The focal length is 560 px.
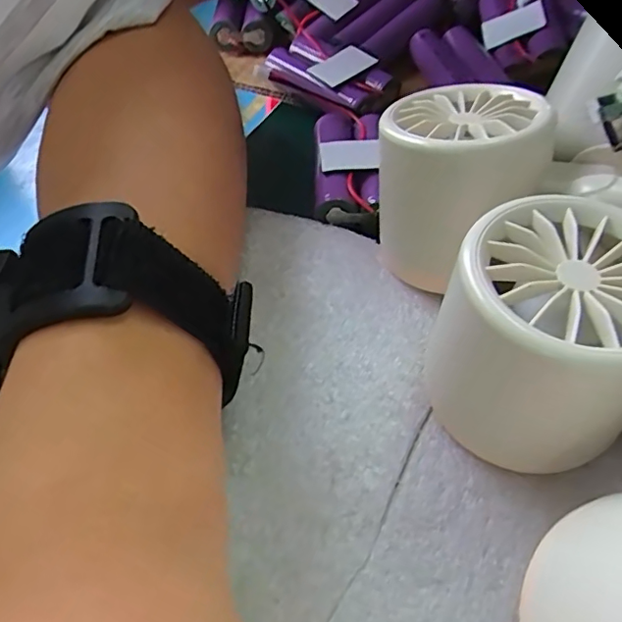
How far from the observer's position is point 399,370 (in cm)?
17.6

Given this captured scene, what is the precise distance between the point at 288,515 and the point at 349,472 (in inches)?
0.80

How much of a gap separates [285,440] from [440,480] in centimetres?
4.5

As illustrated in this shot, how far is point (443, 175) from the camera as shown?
17.2 centimetres

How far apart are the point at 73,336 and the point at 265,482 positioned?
0.068 meters

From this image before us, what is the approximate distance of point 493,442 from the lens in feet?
0.506

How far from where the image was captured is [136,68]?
0.188m

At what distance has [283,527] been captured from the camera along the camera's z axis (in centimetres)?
14.6

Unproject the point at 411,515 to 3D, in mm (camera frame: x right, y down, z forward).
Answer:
(26, 54, 147)

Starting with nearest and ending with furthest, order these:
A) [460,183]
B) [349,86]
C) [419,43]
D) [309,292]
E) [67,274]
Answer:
[67,274]
[460,183]
[309,292]
[349,86]
[419,43]

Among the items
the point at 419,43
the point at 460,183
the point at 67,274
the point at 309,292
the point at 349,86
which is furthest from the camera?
the point at 419,43

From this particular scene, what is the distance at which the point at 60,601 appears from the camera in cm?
8.4

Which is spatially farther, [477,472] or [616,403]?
[477,472]

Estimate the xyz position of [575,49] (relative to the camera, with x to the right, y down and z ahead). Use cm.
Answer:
(11.2, -11.1, 23.7)

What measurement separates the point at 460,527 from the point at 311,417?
51 mm

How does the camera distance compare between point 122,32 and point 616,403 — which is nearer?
point 616,403

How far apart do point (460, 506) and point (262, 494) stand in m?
0.053

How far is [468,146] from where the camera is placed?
0.519ft

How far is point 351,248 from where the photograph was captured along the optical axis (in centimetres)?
21.6

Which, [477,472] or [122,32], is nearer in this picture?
[477,472]

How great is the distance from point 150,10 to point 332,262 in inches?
4.47

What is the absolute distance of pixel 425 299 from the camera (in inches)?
7.65

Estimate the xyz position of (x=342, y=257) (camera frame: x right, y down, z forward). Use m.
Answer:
(0.012, -0.020, 0.211)
